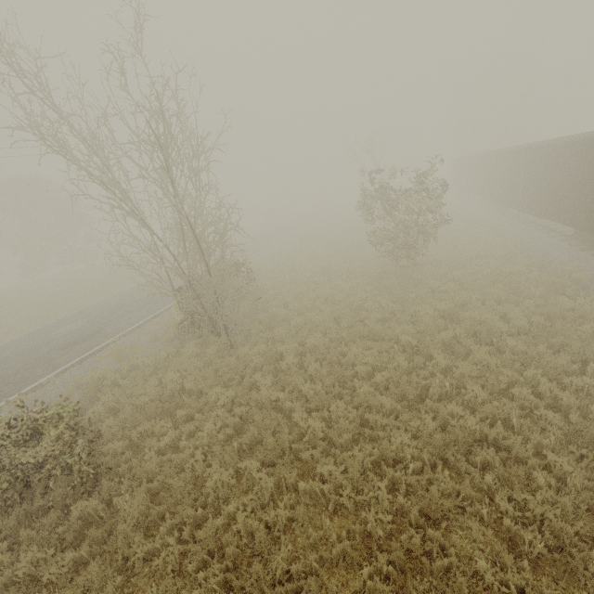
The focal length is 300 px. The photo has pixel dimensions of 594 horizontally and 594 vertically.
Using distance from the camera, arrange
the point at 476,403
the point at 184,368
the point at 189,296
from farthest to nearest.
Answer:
the point at 189,296 → the point at 184,368 → the point at 476,403

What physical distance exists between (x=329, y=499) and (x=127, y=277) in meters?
25.4

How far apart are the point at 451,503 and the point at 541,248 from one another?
52.1 feet

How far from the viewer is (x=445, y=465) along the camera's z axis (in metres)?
5.92

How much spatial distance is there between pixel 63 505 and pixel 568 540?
29.4ft

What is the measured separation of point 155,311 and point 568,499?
56.7 ft

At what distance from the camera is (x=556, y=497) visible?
14.8 feet

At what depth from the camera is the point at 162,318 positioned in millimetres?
15867

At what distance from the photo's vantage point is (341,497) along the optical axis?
567cm

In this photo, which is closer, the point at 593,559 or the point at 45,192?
the point at 593,559

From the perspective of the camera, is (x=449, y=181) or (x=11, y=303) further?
(x=449, y=181)

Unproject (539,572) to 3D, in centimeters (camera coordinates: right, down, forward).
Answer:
(345, 391, 422)

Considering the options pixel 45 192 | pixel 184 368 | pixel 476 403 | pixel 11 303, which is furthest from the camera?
pixel 45 192

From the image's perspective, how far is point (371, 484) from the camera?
5.50 meters

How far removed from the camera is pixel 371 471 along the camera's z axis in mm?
5879

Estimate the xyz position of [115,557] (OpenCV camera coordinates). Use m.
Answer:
(-3.25, 4.66, 5.32)

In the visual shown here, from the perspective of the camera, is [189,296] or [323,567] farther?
[189,296]

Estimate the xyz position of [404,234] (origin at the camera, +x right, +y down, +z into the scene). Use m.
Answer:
(5.55, -3.24, 15.37)

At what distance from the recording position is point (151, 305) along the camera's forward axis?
1758 centimetres

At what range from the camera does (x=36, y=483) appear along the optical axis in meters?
6.66

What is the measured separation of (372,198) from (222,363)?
11.6 meters

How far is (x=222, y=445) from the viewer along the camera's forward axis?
23.9 ft
